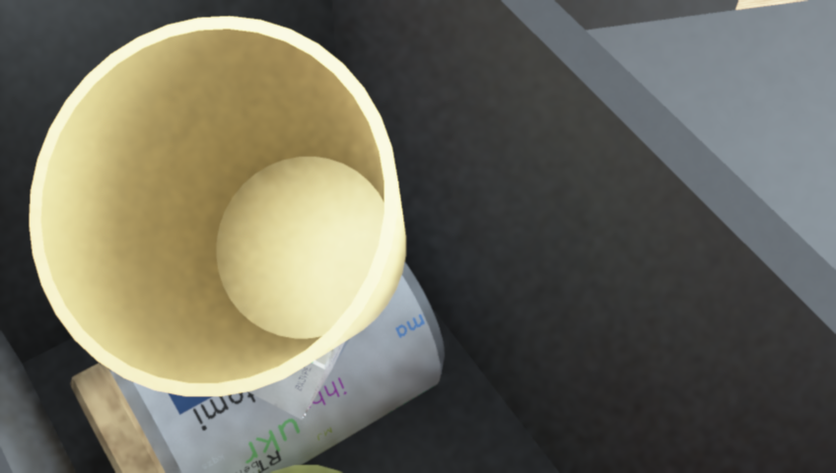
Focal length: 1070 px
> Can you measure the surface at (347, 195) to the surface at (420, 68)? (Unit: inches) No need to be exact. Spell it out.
Three inches.
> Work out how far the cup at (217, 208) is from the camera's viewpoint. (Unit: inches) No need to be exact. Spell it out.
Thirteen inches.
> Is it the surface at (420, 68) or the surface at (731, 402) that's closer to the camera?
The surface at (731, 402).
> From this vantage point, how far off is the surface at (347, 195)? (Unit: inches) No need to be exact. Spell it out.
Thirteen inches.
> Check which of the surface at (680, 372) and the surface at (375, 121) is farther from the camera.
The surface at (680, 372).
